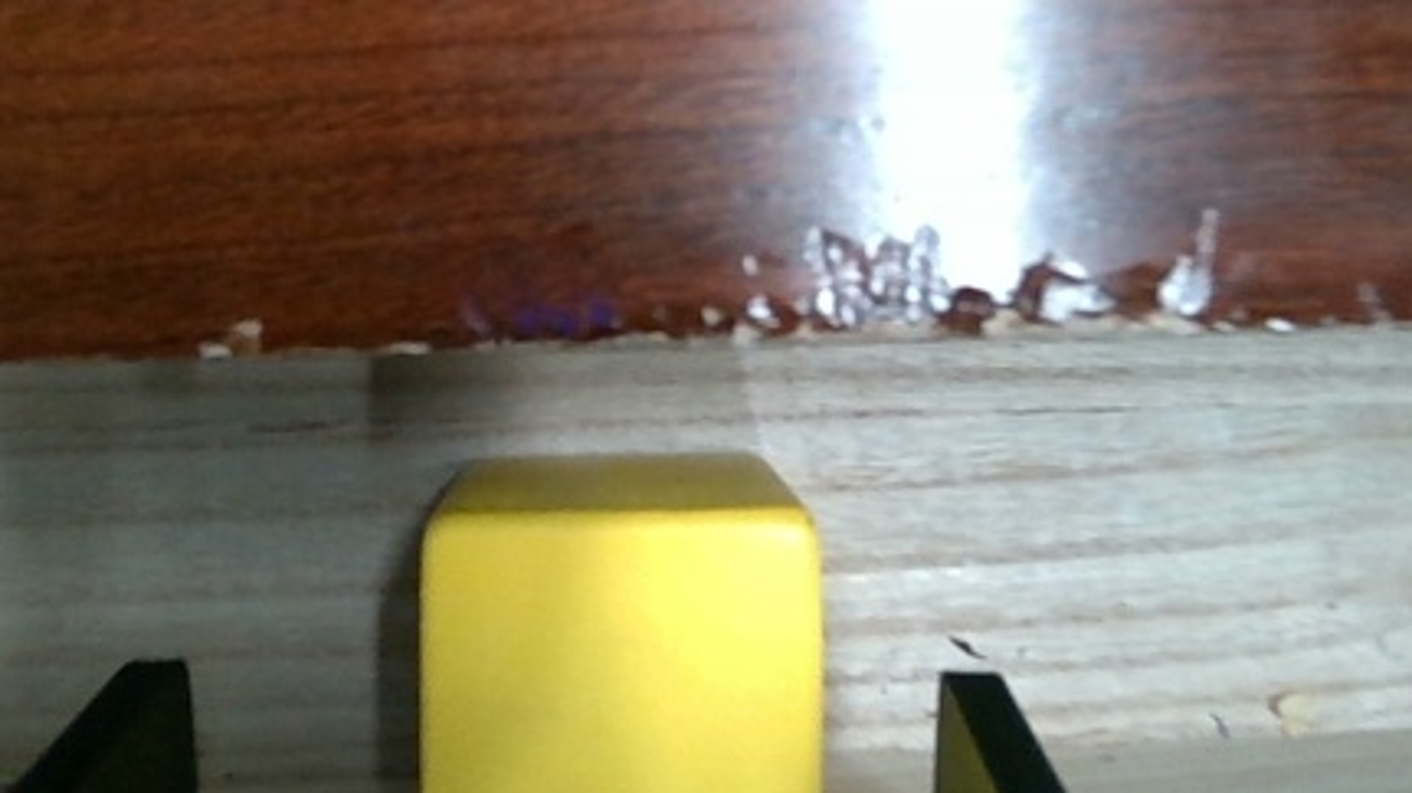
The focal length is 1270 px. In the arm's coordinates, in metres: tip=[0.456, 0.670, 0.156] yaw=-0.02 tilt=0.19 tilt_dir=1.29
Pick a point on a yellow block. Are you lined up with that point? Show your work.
Yellow block: at (620, 611)
Where the gripper would land: (576, 702)
Offset right in the image: about 0.006 m
Offset up in the image: about 0.012 m
Image right, in the arm's axes = (cos(yaw), sin(yaw)) = (cos(-0.02), sin(-0.02)) = (1.000, -0.020)
Image up, in the arm's axes = (-sin(yaw), cos(yaw)) = (0.020, 1.000)
Move = offset right * image right + offset up * image up = 0.006 * (1.000, -0.020) + 0.012 * (0.020, 1.000) = (0.006, 0.012) m
Goal = tip + move = (0.456, 0.670) + (0.006, 0.012) = (0.462, 0.682) m
Length of the move = sqrt(0.006^2 + 0.012^2) = 0.013 m
Lined up (within 0.02 m)? 0.013 < 0.02, so yes
